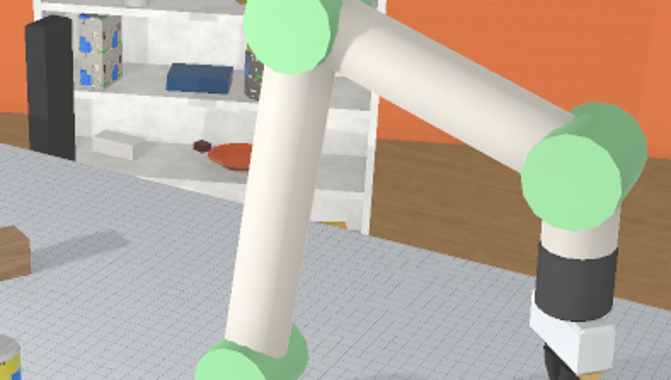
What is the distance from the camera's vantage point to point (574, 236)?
1.147 meters

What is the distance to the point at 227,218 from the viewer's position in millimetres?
1953

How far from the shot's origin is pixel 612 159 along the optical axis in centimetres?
109.6

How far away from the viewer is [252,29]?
1195mm

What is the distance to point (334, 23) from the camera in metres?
1.174

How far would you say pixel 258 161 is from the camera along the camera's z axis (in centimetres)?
125.8

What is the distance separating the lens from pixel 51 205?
1962 millimetres
